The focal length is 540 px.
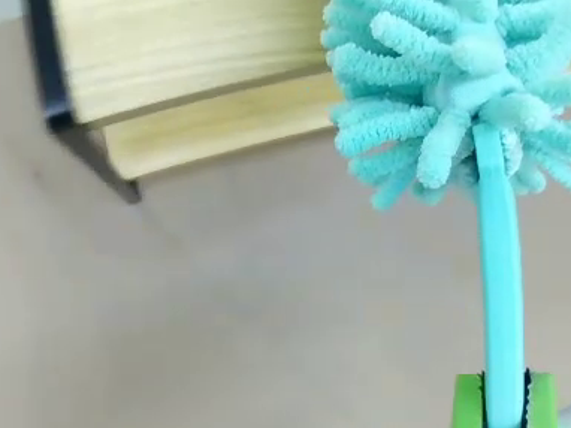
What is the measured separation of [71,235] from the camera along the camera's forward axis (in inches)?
17.59

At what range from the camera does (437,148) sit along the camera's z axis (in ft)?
0.448

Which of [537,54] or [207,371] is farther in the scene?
[207,371]

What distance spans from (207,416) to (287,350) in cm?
9.7

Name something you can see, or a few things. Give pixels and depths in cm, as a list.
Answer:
- duster (456, 30): 14.0 cm

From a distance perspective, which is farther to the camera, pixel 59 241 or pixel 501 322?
pixel 59 241

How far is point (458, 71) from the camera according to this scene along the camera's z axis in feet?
0.457

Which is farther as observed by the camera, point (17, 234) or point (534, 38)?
point (17, 234)

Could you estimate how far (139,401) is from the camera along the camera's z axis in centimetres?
45.6

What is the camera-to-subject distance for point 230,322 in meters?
0.473

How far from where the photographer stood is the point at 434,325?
1.708 feet

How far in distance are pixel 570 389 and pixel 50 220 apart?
1.964 ft

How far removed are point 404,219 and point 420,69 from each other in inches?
14.89

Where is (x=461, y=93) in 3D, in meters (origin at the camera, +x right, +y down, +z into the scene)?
(0.047, -0.033, 0.140)

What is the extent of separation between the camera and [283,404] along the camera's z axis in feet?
1.586

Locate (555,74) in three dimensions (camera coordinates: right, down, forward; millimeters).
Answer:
(79, -43, 144)

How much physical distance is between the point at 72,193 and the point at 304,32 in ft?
1.077

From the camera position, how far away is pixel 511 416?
119 mm
